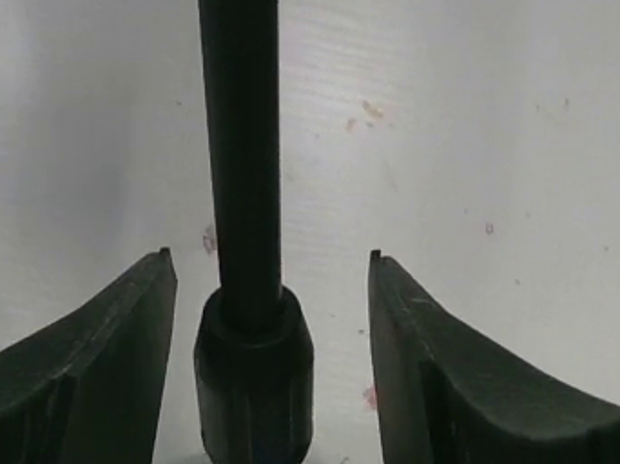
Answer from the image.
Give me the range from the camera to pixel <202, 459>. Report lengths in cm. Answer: 27.1 cm
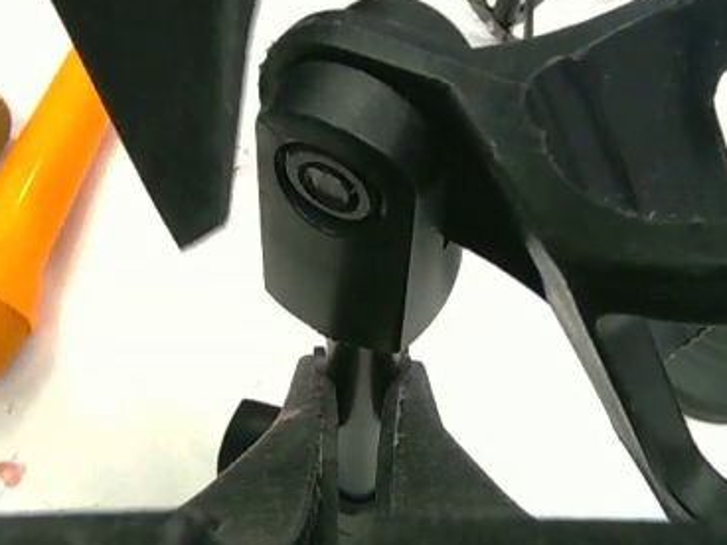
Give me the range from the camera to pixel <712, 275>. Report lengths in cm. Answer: 6.4 cm
